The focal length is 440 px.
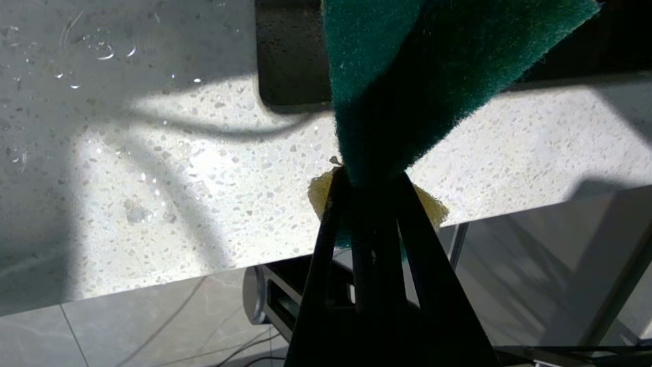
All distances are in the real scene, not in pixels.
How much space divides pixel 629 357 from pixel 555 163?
14.85 inches

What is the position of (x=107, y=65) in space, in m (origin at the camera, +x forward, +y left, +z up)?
(0.192, 0.095, 0.051)

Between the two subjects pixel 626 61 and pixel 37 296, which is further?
pixel 626 61

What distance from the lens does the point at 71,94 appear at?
19.4 cm

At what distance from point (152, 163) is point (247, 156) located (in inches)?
1.87

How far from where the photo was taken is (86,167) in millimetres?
213

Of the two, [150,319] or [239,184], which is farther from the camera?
[150,319]

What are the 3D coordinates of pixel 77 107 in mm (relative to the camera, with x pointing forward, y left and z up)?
(197, 110, 34)

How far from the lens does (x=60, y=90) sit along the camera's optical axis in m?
0.191

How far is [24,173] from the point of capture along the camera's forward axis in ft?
0.671

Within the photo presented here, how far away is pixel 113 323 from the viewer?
4.458 ft

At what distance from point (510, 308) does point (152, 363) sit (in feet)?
3.871

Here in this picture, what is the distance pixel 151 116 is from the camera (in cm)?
20.9

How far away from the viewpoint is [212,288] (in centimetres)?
142.1

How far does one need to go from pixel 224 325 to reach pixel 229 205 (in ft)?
4.460

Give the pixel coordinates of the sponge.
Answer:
(437, 33)

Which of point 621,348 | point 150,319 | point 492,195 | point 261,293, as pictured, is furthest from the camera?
point 150,319

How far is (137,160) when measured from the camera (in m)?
0.219
